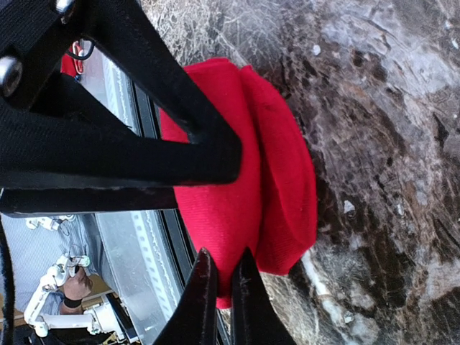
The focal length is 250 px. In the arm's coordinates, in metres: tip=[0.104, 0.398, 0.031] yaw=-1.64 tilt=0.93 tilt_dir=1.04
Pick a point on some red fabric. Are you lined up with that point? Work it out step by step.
Red fabric: at (264, 212)
Spot straight below the gripper: (253, 248)
Gap right in the image ≈ 0.004 m
Gap up in the image ≈ 0.016 m
Image right, in the arm's axes = (cos(yaw), sin(yaw)) = (cos(-1.64), sin(-1.64)) = (-0.069, -0.998)
Image up, in the arm's axes = (-sin(yaw), cos(yaw)) = (0.998, -0.069)
Move = gap right × image right + gap up × image up = 0.004 × (-0.069, -0.998) + 0.016 × (0.998, -0.069) = (0.016, -0.005) m
Target = tip + move = (0.104, 0.398) + (0.016, -0.005) = (0.120, 0.393) m
Length of the move = √(0.016² + (-0.005)²) = 0.017 m
Lined up (within 0.02 m)? 0.017 < 0.02, so yes
